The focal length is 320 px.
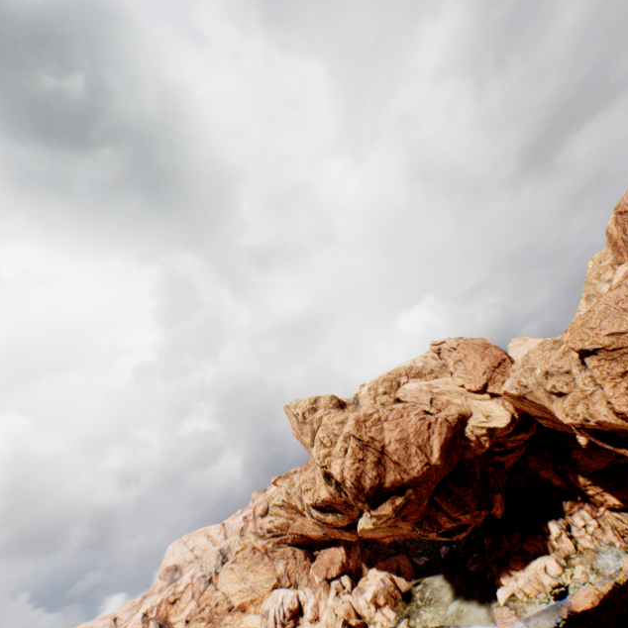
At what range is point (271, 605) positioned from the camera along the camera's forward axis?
71376 mm

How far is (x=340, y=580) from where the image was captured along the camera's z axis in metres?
68.4

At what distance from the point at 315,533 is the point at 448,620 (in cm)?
3120

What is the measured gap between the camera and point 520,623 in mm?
43041

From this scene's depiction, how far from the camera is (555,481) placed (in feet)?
183

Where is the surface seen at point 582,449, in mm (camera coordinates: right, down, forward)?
(46689, 23589, 54733)

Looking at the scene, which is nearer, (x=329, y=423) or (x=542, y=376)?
(x=542, y=376)

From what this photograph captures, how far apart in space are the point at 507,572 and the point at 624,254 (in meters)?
50.2

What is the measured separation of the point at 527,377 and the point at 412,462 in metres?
19.9

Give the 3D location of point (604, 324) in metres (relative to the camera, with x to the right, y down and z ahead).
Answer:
(27.24, 1.06, 29.53)

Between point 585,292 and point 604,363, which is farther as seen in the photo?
point 585,292

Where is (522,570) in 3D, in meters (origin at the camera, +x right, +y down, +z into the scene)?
(32.69, 40.20, 49.46)

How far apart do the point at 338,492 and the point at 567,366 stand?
38.0 meters

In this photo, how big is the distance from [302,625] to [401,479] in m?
49.8

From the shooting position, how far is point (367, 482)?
156 feet

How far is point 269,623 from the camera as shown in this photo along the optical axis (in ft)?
227

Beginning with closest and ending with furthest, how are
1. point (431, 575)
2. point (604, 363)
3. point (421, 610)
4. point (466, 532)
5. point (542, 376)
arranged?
point (604, 363) < point (542, 376) < point (466, 532) < point (421, 610) < point (431, 575)

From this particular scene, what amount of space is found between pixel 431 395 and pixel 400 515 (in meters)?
20.2

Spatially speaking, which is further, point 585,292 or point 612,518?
point 612,518

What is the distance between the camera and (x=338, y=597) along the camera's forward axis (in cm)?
6487

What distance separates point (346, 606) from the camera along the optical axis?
62645mm

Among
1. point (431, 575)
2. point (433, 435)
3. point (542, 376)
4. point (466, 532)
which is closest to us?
point (542, 376)

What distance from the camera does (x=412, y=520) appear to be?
2050 inches
